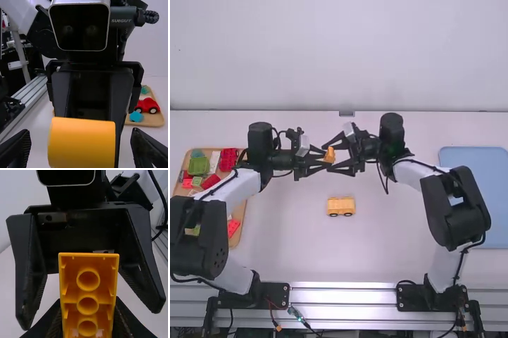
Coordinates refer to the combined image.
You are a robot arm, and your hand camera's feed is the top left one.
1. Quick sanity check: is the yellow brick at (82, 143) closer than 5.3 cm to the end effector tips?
Yes
